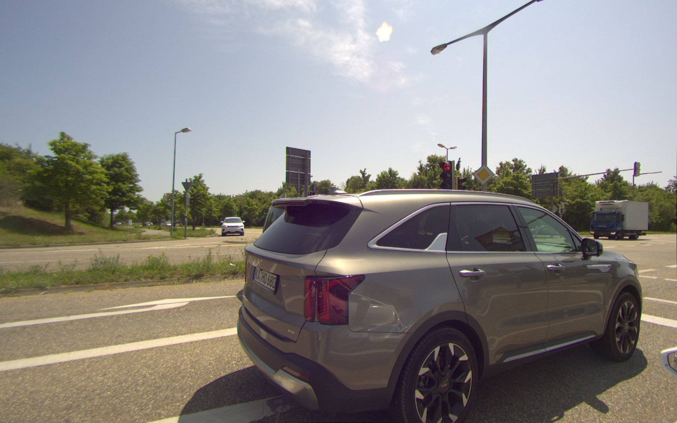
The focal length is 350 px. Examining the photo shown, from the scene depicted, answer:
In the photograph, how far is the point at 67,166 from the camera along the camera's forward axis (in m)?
24.9

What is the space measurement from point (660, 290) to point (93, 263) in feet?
40.4

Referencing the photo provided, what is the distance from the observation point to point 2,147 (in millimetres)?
30906

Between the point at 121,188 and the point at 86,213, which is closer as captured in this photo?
the point at 121,188

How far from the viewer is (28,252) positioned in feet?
38.0

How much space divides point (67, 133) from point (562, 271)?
33.1 meters

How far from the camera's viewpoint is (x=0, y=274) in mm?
6553

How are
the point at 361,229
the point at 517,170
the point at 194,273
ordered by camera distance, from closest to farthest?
the point at 361,229
the point at 194,273
the point at 517,170

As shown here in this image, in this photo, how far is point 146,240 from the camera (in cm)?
1805

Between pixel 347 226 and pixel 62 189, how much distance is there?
30.3 m

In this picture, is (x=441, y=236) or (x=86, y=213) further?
(x=86, y=213)

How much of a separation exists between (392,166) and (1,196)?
4929 centimetres

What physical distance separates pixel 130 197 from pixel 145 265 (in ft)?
106

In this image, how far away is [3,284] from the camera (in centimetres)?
604

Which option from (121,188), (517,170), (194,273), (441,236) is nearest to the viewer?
(441,236)

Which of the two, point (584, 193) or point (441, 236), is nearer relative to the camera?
point (441, 236)

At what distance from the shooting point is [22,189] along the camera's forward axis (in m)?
24.3

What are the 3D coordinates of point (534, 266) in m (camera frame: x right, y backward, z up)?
(1.67, -2.99, -0.43)

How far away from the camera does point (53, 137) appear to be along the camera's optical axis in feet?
82.1

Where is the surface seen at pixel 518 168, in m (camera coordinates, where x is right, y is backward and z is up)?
(31.81, -62.36, 7.85)

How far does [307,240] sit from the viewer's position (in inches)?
85.9

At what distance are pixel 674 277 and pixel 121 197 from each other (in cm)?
3904

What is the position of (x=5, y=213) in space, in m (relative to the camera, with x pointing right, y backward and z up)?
(-23.83, -24.62, 0.07)
